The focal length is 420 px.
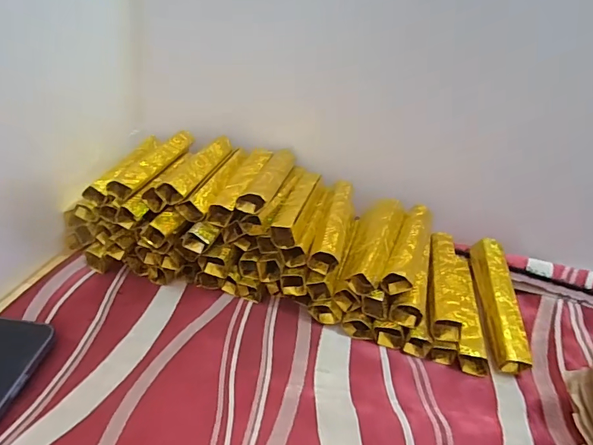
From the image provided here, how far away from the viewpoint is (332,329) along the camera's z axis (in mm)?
378

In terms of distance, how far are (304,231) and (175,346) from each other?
0.491 ft

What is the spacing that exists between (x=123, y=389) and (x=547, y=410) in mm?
311

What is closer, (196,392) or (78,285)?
(196,392)

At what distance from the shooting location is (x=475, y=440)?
0.300 meters

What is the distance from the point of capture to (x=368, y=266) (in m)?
0.356

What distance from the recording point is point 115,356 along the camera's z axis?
331 millimetres

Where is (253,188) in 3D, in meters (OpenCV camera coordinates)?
(-0.040, -0.031, 0.386)

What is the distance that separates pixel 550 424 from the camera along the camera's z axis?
0.318 meters

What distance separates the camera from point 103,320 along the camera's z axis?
36.0 centimetres

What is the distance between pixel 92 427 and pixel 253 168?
26.8 centimetres

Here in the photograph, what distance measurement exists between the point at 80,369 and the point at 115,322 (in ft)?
0.172

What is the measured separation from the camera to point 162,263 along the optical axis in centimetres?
39.7

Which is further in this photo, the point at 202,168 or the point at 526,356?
the point at 202,168

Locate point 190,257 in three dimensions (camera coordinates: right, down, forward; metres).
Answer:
(-0.101, 0.033, 0.398)

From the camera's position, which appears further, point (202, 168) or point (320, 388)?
point (202, 168)

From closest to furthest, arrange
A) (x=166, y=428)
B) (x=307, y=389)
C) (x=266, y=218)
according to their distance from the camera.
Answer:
(x=166, y=428)
(x=307, y=389)
(x=266, y=218)

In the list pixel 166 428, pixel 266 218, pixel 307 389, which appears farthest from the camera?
pixel 266 218

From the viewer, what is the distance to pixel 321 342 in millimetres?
363

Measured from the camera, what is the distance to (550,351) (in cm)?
37.4

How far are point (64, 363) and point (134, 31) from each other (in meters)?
0.385

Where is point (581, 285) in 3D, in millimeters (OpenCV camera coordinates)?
(269, 60, 429)

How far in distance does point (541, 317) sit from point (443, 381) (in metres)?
0.134
